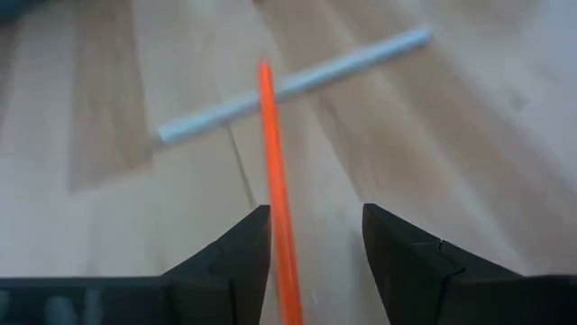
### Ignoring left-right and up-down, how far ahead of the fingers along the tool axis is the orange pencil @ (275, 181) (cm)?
2.9cm

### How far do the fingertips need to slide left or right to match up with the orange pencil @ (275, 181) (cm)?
left by 1.7cm

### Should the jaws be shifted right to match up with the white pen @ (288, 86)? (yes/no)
no

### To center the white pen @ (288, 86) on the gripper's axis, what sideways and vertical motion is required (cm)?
left by 1.1cm; up by 3.8cm

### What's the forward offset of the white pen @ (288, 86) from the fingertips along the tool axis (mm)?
77mm

